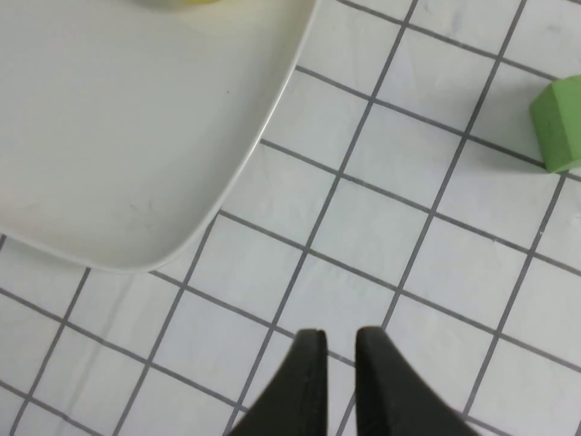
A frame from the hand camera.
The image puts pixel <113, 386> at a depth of 27.7 centimetres.
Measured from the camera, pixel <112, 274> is 28.3 centimetres away.
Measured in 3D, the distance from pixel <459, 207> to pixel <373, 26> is 10.1 centimetres.
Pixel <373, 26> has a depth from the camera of 27.8 centimetres.
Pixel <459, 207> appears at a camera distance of 26.1 centimetres.
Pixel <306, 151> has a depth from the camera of 27.5 centimetres.
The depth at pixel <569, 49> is 26.2 centimetres.
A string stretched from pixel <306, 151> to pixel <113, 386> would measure 15.1 centimetres.
